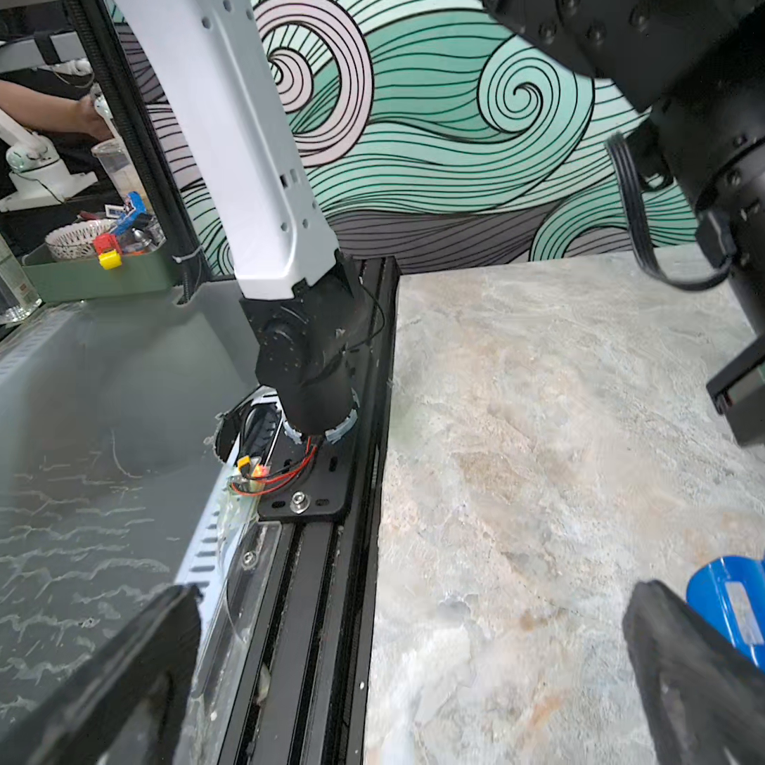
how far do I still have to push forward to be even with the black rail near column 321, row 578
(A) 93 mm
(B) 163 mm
B
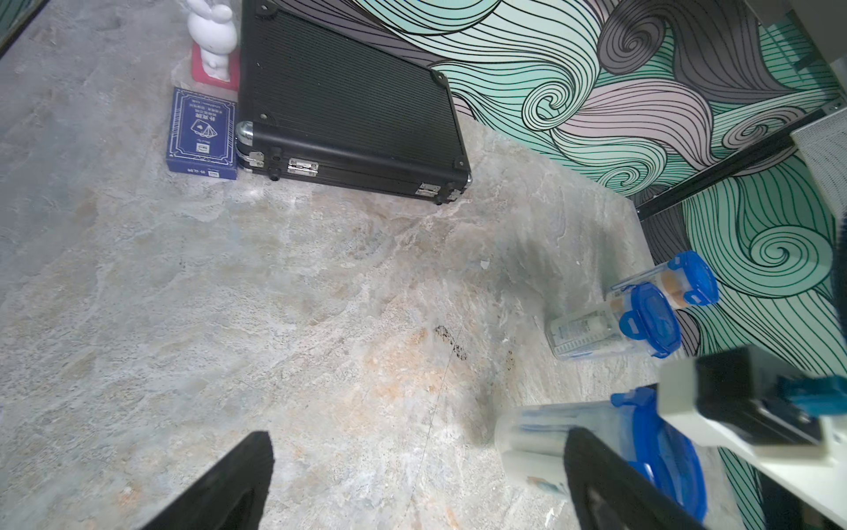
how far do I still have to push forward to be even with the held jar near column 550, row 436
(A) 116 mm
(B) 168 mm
A
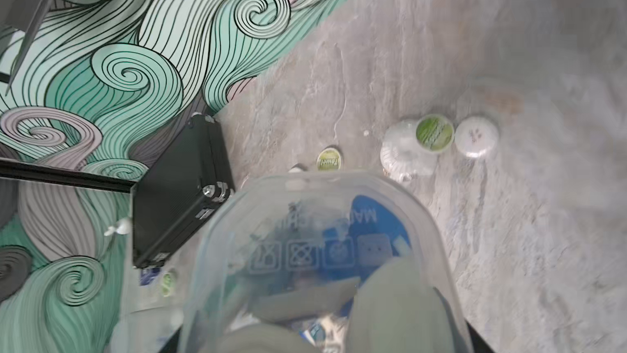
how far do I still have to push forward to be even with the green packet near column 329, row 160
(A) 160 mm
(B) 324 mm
B
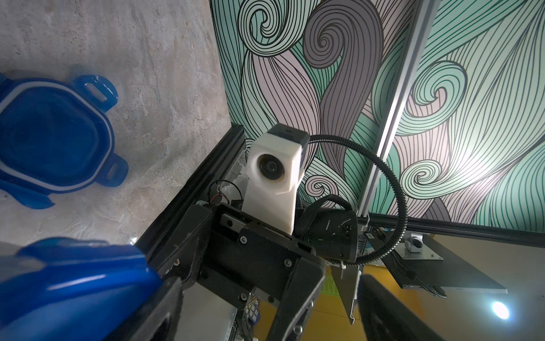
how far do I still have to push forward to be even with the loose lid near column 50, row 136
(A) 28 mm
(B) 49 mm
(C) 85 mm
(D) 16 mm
C
